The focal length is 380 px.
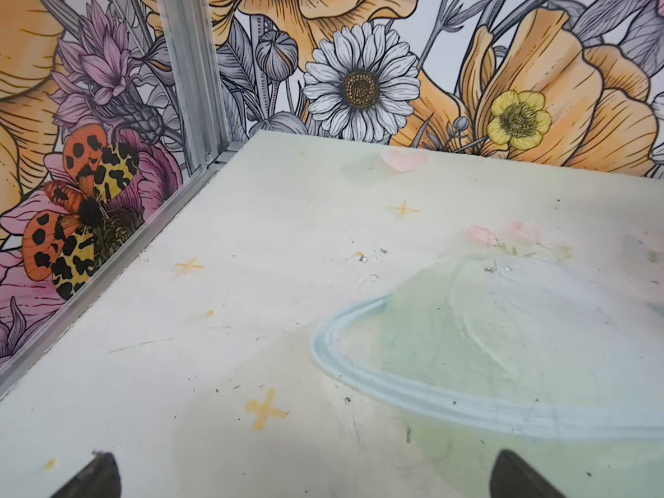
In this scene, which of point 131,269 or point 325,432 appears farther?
point 131,269

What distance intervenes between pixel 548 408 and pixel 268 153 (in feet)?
1.147

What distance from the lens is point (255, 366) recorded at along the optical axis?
0.230m

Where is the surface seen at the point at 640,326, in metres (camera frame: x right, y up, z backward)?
(0.202, -0.048, -0.261)

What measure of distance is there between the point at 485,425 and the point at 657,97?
0.349 m

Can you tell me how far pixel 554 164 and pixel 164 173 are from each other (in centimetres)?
43.6

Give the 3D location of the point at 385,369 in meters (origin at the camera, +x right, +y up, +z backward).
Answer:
(0.031, -0.069, -0.231)

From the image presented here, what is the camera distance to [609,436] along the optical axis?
20.5 cm

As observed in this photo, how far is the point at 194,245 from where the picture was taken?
31.5 centimetres

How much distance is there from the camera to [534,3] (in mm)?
354

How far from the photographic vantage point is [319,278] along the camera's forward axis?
0.289m

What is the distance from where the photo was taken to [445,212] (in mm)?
357

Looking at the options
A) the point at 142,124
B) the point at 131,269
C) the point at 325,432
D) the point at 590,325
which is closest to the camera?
the point at 325,432

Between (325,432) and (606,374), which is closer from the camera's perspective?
(325,432)

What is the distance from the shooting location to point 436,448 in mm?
197

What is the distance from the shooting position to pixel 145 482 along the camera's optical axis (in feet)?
0.589

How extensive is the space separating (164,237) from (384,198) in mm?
206

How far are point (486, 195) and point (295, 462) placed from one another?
293 millimetres

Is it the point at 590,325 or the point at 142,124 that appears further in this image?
the point at 142,124

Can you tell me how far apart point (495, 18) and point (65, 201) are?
0.415m

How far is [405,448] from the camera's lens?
196 millimetres

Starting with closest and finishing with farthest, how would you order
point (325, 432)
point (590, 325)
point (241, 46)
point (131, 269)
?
point (325, 432) < point (590, 325) < point (131, 269) < point (241, 46)

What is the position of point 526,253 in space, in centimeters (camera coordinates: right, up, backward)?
(15.6, -0.4, -31.5)
